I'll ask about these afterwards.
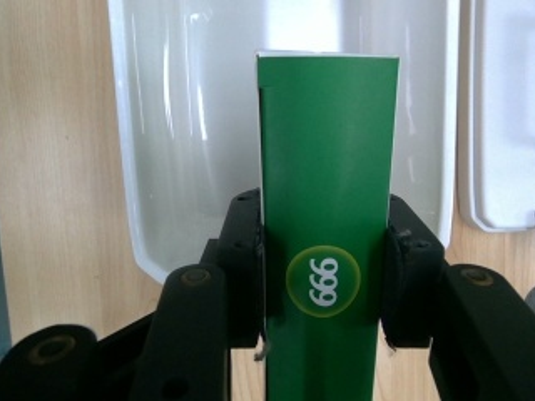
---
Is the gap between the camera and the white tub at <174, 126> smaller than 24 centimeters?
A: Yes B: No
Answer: B
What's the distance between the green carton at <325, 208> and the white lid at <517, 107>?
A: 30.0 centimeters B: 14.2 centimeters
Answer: A
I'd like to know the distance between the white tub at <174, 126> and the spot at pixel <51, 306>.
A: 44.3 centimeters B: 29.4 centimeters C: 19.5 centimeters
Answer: C
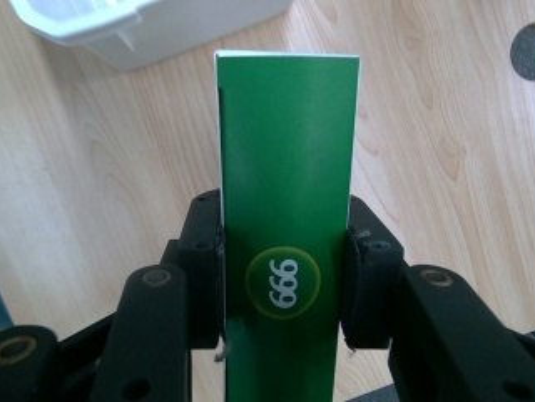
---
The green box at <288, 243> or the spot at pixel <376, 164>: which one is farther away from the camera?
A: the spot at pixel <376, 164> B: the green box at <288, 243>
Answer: A
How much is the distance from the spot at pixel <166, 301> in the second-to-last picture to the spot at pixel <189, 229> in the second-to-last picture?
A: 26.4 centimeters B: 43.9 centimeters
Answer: A
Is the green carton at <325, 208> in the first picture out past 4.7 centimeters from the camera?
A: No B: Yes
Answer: B
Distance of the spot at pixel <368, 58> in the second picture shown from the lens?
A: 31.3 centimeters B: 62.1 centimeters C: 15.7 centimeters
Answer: A
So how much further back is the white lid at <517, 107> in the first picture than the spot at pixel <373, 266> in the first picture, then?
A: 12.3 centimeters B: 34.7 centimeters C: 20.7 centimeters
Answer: C
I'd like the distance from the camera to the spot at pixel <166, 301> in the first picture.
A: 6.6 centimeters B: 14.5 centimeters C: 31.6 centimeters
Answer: A
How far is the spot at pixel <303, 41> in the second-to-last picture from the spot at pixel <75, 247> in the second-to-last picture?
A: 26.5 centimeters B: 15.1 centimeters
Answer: A
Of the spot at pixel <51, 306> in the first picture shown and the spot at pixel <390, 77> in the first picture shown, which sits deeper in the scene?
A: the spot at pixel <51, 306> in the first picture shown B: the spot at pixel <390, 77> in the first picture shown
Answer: A
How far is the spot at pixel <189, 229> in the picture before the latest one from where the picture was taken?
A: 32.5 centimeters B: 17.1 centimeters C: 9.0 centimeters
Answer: A
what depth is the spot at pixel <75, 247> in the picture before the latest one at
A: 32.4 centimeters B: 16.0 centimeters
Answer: A
